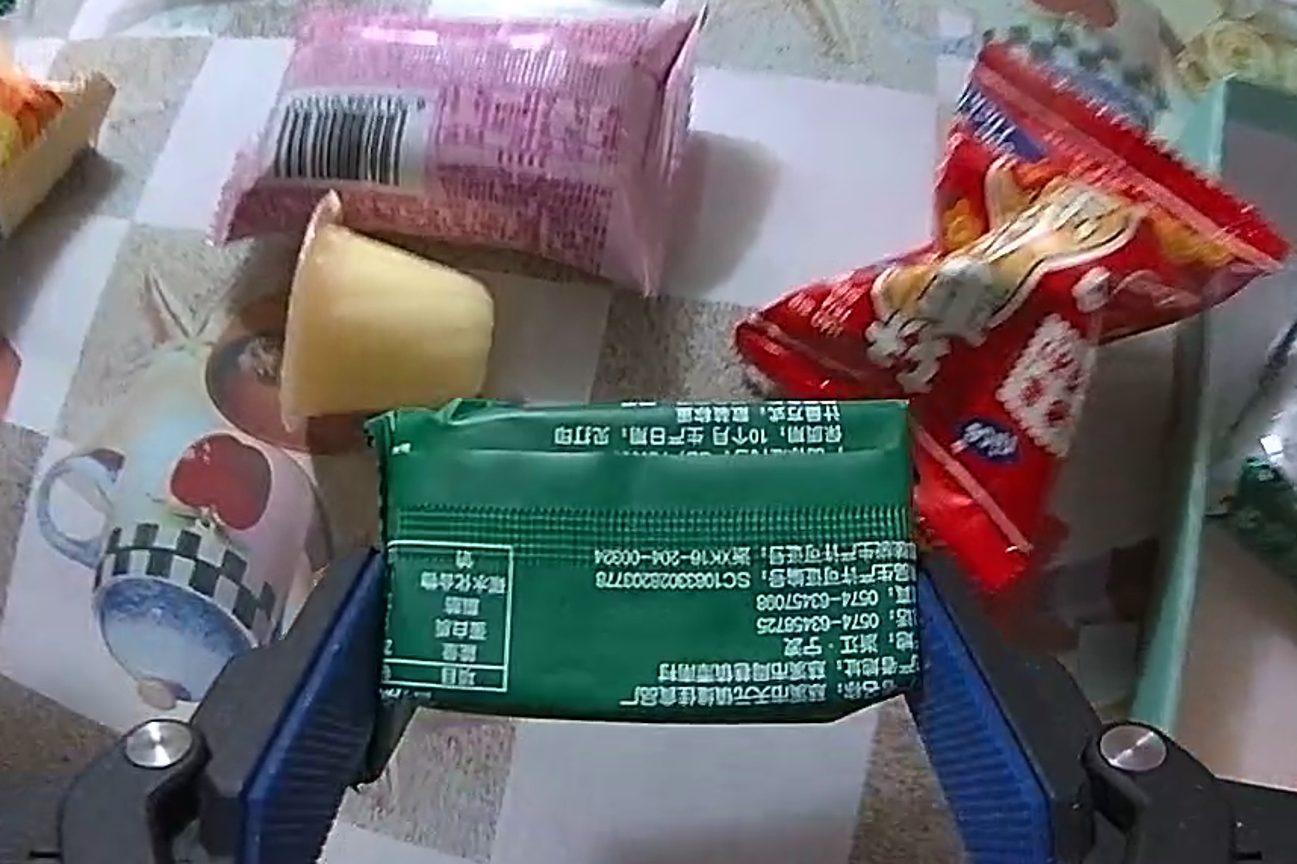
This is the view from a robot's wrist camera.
So in this shot, is the green packet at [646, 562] right or left of the red pack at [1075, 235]?
A: right
B: left
B
For moving the red pack to the green packet, state the direction in the image: up or down.
A: down
B: up
A
